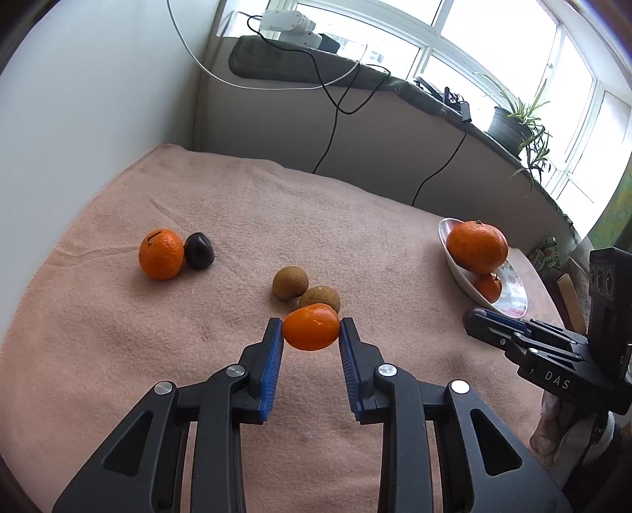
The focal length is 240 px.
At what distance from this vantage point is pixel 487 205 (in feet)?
1.709

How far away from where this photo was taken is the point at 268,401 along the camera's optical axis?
0.070 m

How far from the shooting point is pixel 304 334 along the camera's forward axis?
0.107m

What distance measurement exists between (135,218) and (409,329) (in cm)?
26.6

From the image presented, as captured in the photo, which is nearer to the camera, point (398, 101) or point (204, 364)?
point (204, 364)

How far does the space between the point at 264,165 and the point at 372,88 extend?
252 mm

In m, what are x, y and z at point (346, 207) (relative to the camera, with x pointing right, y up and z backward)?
(0.042, 0.067, -0.288)

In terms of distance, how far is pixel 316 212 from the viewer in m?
0.265

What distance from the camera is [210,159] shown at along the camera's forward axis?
0.284 meters

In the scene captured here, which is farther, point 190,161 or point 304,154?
point 304,154

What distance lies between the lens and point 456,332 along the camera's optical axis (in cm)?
20.4

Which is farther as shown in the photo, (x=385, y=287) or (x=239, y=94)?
(x=239, y=94)

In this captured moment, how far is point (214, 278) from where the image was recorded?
17.0 cm

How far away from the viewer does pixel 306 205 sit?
26.8 centimetres

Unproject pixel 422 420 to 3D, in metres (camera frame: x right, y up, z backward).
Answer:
(0.031, -0.044, -0.052)

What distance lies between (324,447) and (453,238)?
0.239 m

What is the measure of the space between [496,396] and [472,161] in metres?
0.503

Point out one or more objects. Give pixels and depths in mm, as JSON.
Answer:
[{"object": "pink cloth", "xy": [157, 355], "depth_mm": 116}, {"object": "small smooth tangerine", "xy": [311, 326], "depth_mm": 107}]
